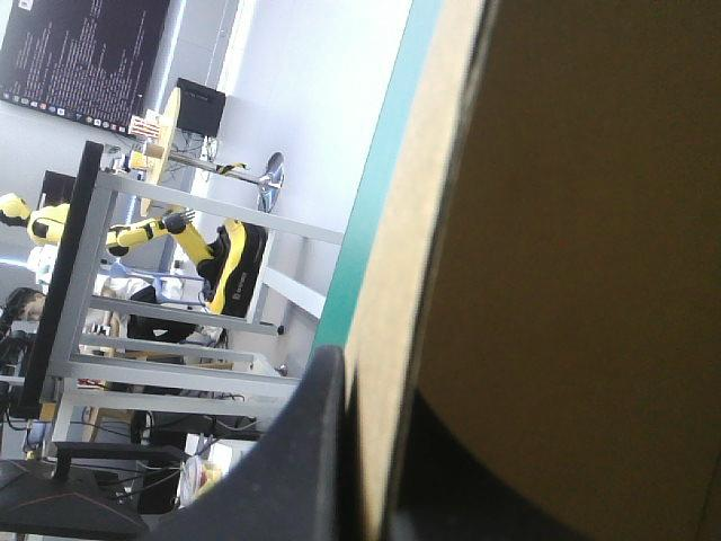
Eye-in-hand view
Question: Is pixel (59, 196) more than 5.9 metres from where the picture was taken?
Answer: No.

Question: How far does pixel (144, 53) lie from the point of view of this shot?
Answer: 4.48 metres.

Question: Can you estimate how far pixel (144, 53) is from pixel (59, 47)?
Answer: 0.61 metres.

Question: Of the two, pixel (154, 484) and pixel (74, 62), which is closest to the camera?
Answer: Pixel (154, 484).

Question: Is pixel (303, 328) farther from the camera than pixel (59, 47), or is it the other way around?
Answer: Pixel (59, 47).

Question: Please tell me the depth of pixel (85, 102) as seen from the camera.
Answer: 4.41 metres.

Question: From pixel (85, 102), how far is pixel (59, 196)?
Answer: 0.79 metres.

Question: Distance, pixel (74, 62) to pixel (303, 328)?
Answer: 3.35 metres.

